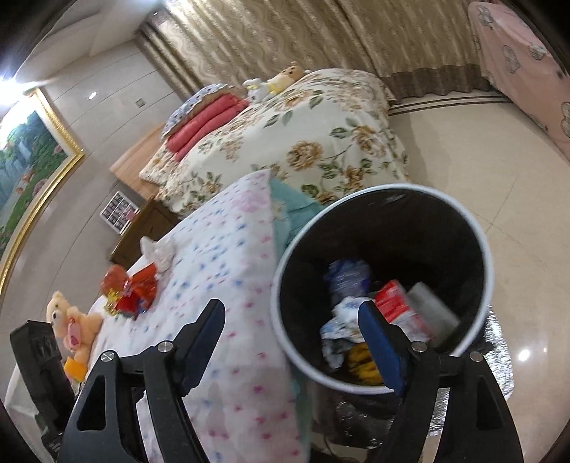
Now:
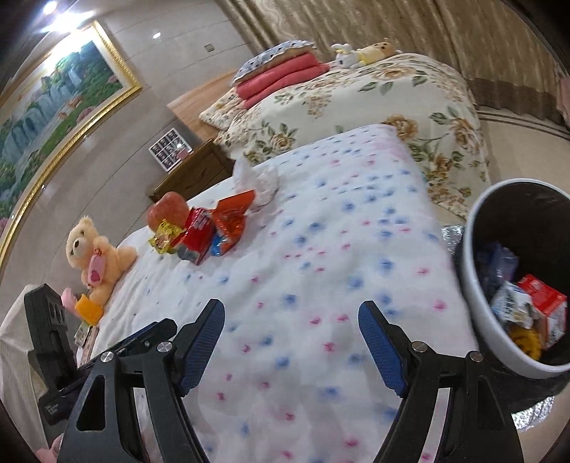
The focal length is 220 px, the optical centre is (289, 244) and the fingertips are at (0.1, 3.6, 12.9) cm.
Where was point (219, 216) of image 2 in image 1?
[137, 286]
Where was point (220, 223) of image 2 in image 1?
[138, 290]
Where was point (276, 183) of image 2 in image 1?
[172, 251]
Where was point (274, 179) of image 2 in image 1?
[170, 249]
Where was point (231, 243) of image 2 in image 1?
[148, 302]
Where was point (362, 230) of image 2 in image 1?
[204, 284]
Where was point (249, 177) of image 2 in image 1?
[151, 252]
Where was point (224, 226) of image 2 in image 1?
[141, 292]
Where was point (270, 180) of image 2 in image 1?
[166, 250]
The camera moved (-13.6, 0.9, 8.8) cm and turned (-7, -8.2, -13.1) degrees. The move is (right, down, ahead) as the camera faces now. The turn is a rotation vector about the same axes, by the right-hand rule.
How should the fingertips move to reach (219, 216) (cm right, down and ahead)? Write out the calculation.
Match in image 1: (137, 286)
Lens distortion: too large to triangulate
Depth by eye ≈ 24.8 cm
Right of the camera ≈ -8.2 cm
Down from the camera ≈ -3.3 cm
Offset = (right, down, depth) − fingertips = (-8.2, -3.3, 24.8) − (0.1, 3.6, 12.9) = (-8.3, -6.9, 11.9) cm
Is that point where the fingertips would close? no
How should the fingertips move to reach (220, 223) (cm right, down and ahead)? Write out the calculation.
Match in image 1: (138, 290)
Lens distortion: too large to triangulate
Depth by eye ≈ 24.6 cm
Right of the camera ≈ -8.0 cm
Down from the camera ≈ -2.5 cm
Offset = (right, down, depth) − fingertips = (-8.0, -2.5, 24.6) − (0.1, 3.6, 12.9) = (-8.1, -6.1, 11.7) cm
Is that point where the fingertips would close? no
